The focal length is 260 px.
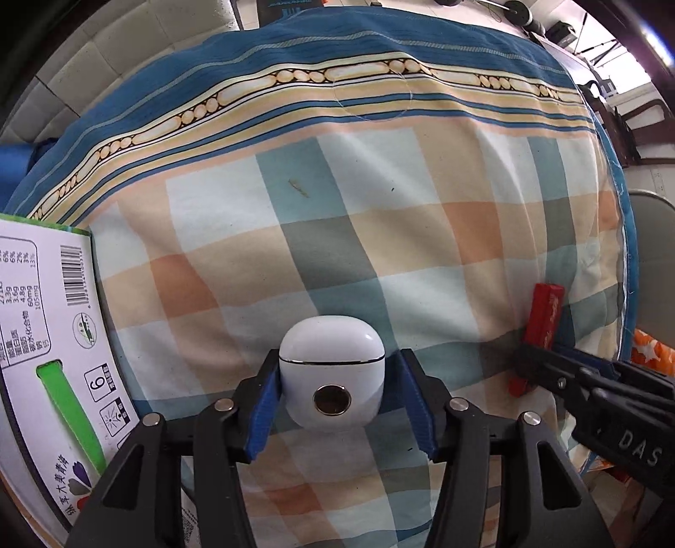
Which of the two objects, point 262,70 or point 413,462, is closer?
point 262,70

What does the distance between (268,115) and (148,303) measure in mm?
107

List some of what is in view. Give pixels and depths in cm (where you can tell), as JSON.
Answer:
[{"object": "white carton", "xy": [47, 337]}, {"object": "white earbud case", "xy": [331, 375], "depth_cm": 9.4}]

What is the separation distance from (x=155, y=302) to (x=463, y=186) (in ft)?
0.517

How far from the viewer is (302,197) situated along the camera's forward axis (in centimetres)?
10.4

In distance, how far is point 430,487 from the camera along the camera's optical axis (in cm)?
12.6

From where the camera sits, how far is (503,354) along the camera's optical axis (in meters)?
0.122

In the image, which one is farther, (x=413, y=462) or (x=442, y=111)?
(x=413, y=462)

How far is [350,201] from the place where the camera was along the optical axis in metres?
0.105

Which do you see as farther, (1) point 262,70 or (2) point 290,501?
(2) point 290,501

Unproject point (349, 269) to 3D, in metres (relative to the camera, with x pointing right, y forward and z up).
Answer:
(0.004, 0.110, 0.006)

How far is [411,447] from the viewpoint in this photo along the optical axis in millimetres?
122

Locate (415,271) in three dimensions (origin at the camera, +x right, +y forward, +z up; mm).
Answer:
(34, 112, 6)

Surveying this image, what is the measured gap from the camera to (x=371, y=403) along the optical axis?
0.313 feet

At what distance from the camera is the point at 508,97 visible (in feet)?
0.317

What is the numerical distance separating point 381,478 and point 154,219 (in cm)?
19.0

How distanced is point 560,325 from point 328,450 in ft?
0.485

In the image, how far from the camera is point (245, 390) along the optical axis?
0.079 metres
